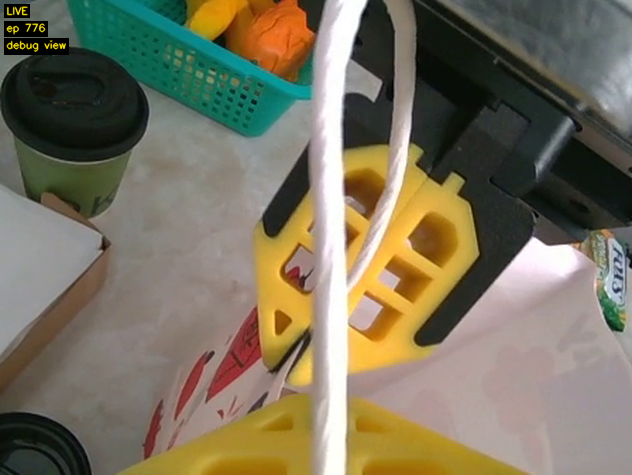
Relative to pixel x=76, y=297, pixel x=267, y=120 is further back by one hundred forty-seven millimetres.
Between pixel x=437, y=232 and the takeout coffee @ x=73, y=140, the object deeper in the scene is the takeout coffee @ x=73, y=140.
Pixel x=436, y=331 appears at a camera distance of one hundred twenty-seven millimetres.
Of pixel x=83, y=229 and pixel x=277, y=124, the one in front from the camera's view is pixel x=83, y=229.
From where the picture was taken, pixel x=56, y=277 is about three hundred fifty millimetres away.
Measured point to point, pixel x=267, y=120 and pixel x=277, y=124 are fifty-eight millimetres apart.
